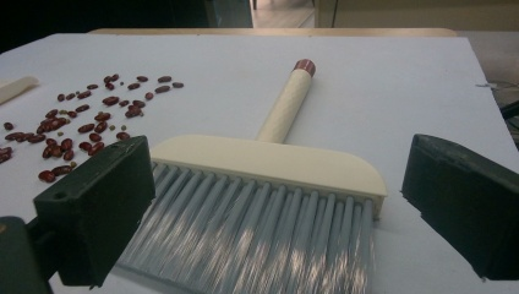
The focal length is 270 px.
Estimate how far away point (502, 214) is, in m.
0.062
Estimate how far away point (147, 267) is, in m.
0.144
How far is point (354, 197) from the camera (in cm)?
15.2
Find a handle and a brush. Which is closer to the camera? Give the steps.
Handle: at (273, 132), depth ≈ 20.8 cm
Brush: at (263, 211), depth ≈ 16.1 cm
Comparison: 16.1 < 20.8
Closer: brush
